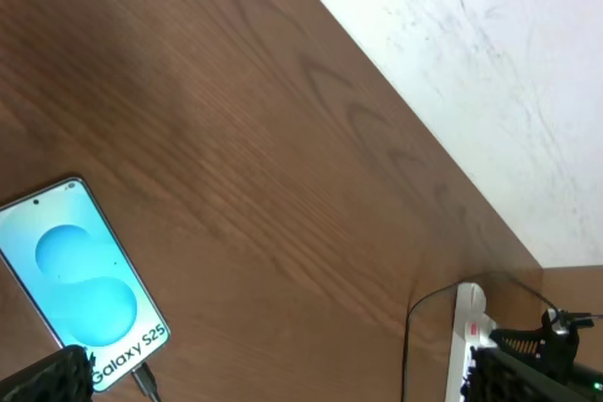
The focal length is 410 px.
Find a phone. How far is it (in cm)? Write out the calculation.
Pixel: (50, 233)
Endpoints: (27, 196), (137, 364)
Apparent size = √((137 − 27)² + (364 − 196)²) = 201 px
Real size ≈ 14.2 cm
Distance = focal length × real size ÷ apparent size = 410 × 14.2 ÷ 201 = 29.0 cm
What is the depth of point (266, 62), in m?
0.44
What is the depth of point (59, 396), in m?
0.09
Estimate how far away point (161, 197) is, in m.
0.34
